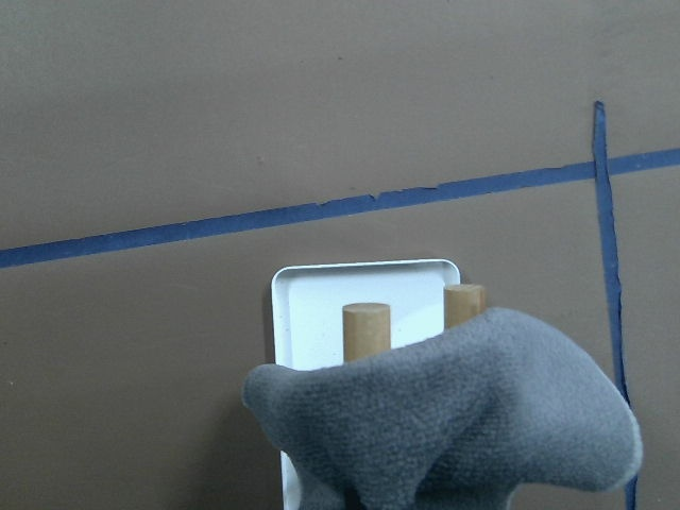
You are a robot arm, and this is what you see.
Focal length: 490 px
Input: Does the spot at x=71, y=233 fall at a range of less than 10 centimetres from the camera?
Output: no
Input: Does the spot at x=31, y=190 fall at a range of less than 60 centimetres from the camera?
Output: yes
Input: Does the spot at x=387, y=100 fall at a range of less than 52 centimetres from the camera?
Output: yes
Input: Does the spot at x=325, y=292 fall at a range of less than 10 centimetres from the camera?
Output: no
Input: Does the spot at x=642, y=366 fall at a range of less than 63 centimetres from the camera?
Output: yes
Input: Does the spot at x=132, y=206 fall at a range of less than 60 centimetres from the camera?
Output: yes
